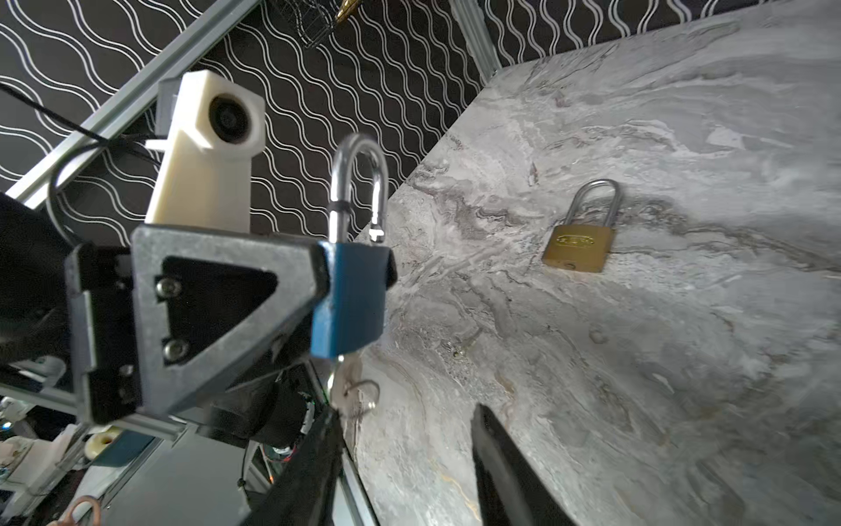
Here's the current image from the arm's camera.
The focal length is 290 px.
Given the gripper's current pointing direction, how far ahead of the fingertips is the brass padlock at pixel x=579, y=243, in mm? Number only.
210
Compute the x-y correction (tool frame, no approach) needed to point the gripper at the blue padlock at pixel x=348, y=316. I need it in mm. Number only. Count right and up as positive.
[-17, 29]
How far forward, along the gripper's axis, is the blue padlock at pixel x=348, y=316 from the tips of the jaws, in mm? Number only.
15
By how much, and which way, is the brass padlock at pixel x=579, y=243 off to the side of the gripper, in mm? Number only. Positive means right.
182
